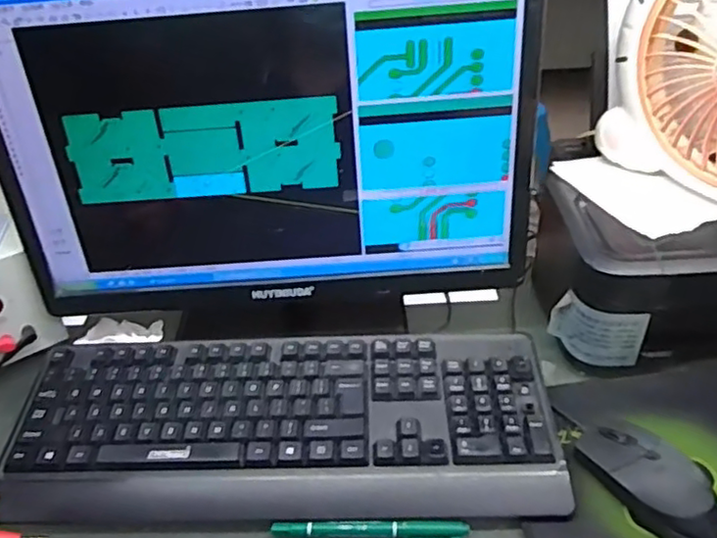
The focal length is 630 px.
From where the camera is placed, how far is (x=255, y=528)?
0.473 metres

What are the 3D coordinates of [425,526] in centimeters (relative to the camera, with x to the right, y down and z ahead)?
(4.8, 18.4, 46.3)

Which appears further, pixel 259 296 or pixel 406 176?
pixel 259 296

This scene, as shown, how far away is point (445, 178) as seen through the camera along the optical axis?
52.7cm

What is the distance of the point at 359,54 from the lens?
47.0 cm

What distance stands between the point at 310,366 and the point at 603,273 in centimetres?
25.4

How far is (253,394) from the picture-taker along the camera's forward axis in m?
0.527

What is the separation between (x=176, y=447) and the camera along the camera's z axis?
49.6 cm

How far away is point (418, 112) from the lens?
19.44 inches

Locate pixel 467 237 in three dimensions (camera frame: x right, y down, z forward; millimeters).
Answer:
(95, -28, 552)

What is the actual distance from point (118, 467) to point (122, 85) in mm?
555

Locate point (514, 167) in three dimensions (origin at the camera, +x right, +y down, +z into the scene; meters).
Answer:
(0.129, -0.085, 0.522)

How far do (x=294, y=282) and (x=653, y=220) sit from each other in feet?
1.035

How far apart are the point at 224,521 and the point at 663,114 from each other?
49.9cm

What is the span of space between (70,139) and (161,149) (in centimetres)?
7.3

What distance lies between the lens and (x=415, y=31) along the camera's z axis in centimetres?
46.3

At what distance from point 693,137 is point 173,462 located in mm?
501

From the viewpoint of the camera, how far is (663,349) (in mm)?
557

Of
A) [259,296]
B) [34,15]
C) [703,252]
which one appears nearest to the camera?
[34,15]

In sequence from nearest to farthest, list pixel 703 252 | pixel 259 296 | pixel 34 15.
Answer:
pixel 34 15
pixel 703 252
pixel 259 296

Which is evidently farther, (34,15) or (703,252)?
(703,252)

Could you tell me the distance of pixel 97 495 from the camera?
0.484 meters

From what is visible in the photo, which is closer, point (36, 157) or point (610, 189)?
point (36, 157)
